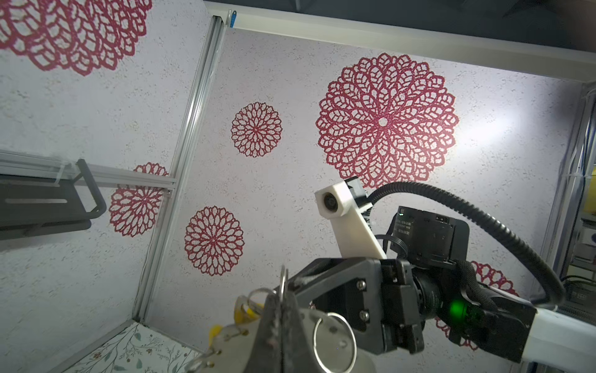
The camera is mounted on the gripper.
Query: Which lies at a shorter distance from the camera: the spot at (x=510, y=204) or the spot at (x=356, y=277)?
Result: spot at (x=356, y=277)
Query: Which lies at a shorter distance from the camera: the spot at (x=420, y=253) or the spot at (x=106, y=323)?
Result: spot at (x=420, y=253)
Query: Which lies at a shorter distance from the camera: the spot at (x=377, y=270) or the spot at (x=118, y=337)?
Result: spot at (x=377, y=270)
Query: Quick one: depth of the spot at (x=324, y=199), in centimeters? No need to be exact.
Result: 23
